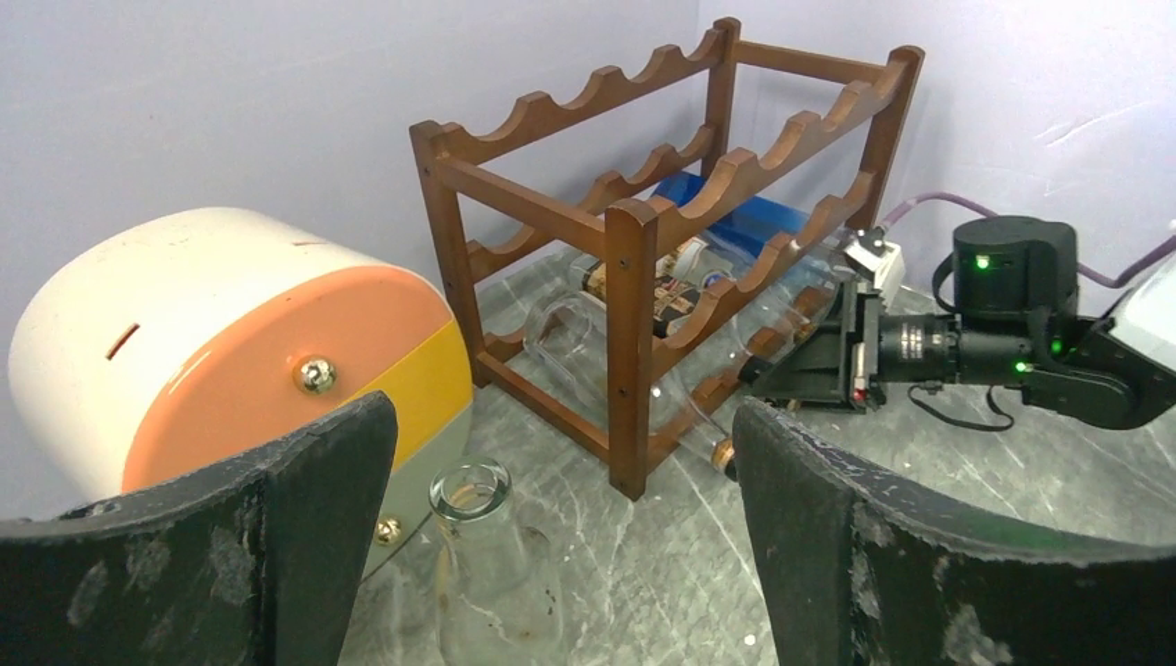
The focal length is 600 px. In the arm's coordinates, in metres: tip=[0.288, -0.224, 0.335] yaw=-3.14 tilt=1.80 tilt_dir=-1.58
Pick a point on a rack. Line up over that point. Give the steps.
Rack: at (630, 278)
Spot straight below the gripper: below the picture
Error right in the picture ≈ 0.026 m
Error up in the picture ≈ 0.204 m
Picture right, in the arm's axes = (cos(yaw), sin(yaw)) = (cos(-3.14), sin(-3.14)) = (-1.000, -0.002)
Picture up, in the arm's axes = (-sin(yaw), cos(yaw)) = (0.002, -1.000)
Move = error right × picture right + error up × picture up = 0.026 × (-1.000, -0.002) + 0.204 × (0.002, -1.000) = (-0.026, -0.204) m
Target = tip + move = (0.288, -0.224) + (-0.026, -0.204) = (0.262, -0.428) m
Length of the move = √((-0.026)² + (-0.204)²) = 0.206 m
Lined up before the move (within 0.02 m)? 0.206 ≥ 0.02, so no
